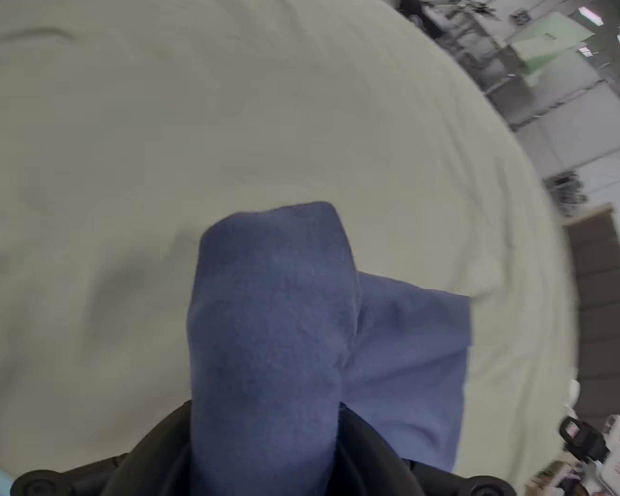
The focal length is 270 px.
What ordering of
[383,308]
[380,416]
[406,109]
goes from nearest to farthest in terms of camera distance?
1. [380,416]
2. [383,308]
3. [406,109]

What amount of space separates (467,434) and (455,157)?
1.135 ft

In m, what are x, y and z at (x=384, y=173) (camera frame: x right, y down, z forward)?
(0.068, -0.067, 0.232)

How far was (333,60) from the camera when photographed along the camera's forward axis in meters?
0.269

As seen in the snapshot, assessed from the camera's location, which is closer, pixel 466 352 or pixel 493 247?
pixel 466 352

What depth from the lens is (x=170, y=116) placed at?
0.480 feet

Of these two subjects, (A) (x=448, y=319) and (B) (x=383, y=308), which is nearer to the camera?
(B) (x=383, y=308)

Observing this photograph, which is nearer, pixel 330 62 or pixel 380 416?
pixel 380 416

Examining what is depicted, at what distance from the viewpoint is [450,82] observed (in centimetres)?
52.5

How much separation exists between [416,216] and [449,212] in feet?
0.230

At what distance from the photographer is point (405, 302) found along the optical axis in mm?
185

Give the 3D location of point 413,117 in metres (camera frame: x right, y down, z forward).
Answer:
(0.138, -0.170, 0.312)

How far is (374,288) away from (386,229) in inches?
2.19

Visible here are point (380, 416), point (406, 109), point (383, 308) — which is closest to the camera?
point (380, 416)

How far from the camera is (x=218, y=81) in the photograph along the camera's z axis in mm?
176

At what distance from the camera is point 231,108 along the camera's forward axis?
0.173 m

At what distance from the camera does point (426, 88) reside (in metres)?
0.395

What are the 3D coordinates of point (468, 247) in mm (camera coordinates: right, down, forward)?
(183, -5, 278)

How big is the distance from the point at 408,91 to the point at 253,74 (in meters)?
0.255

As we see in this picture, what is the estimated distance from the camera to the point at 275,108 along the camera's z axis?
0.194m

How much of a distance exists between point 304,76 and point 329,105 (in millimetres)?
40

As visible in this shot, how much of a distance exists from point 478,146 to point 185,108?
0.504m

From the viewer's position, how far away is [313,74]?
23.7cm
